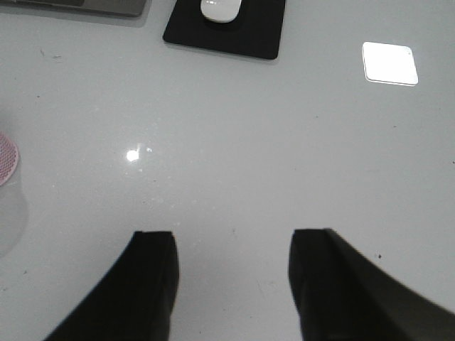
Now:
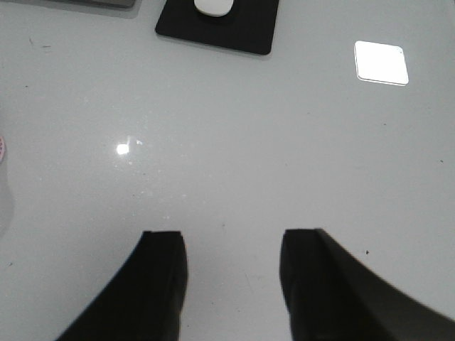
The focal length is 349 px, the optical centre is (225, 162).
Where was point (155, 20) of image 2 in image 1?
[162, 28]
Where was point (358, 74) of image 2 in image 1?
[367, 76]
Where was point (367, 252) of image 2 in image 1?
[379, 256]
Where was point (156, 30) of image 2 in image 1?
[163, 38]
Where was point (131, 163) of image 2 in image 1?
[141, 170]
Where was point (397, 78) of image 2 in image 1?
[407, 79]
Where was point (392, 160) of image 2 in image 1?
[403, 162]
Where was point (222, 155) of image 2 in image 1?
[231, 160]
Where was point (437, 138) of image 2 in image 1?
[449, 139]
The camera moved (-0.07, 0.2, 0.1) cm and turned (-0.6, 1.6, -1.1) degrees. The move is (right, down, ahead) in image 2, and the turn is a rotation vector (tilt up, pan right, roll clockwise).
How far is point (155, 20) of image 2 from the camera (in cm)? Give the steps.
Match in image 1: (162, 28)
Lens distortion: small
Without the rotation = (162, 28) rotated by (0.6, -1.6, 1.1) degrees = (154, 22)
Parallax in y = 22 - 20 = 2 px, too small to triangulate
Estimated depth ≈ 50.4 cm
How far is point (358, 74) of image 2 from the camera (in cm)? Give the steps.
Match in image 1: (367, 76)
Lens distortion: small
Without the rotation = (367, 76) rotated by (0.6, -1.6, 1.1) degrees = (358, 76)
Parallax in y = 76 - 74 = 2 px, too small to triangulate
Estimated depth ≈ 48.8 cm
